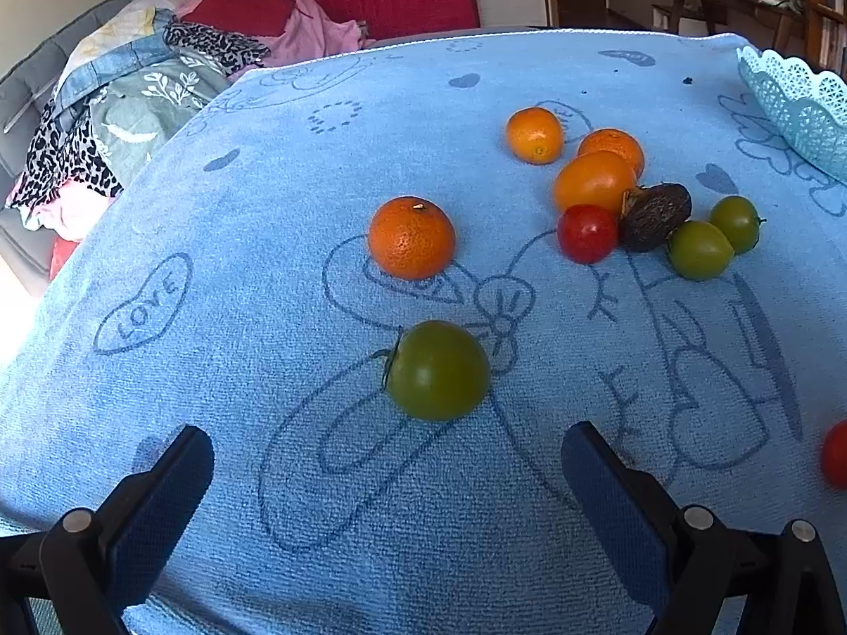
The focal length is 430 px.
Which is nearer the left edge of the frame, the small red tomato seen at 588,228 or the green tomato seen at 435,378?
Answer:
the green tomato
Exchanging the green tomato seen at 435,378 with the small red tomato seen at 588,228, does the green tomato seen at 435,378 travel toward the image's left or right side?
Answer:
right
